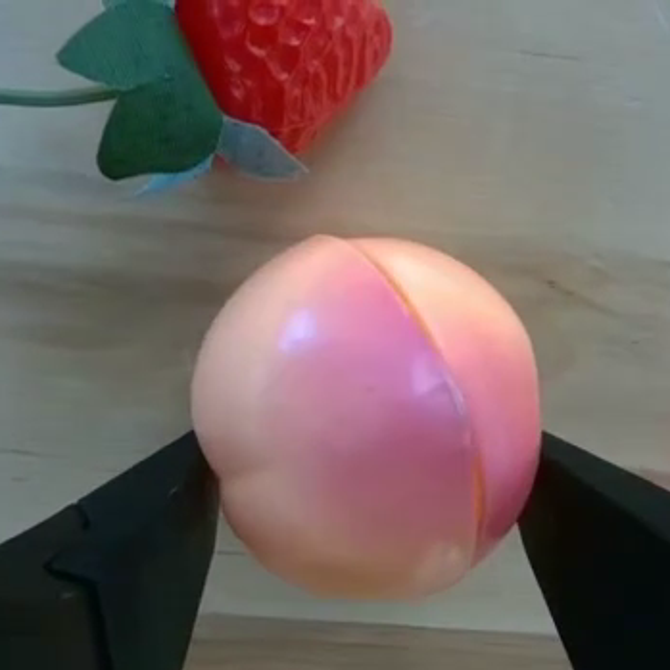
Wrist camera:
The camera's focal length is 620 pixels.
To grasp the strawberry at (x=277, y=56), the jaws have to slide left.
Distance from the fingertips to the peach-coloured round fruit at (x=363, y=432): 1.2 inches.
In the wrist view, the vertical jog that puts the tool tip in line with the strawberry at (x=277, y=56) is 2.5 inches up.
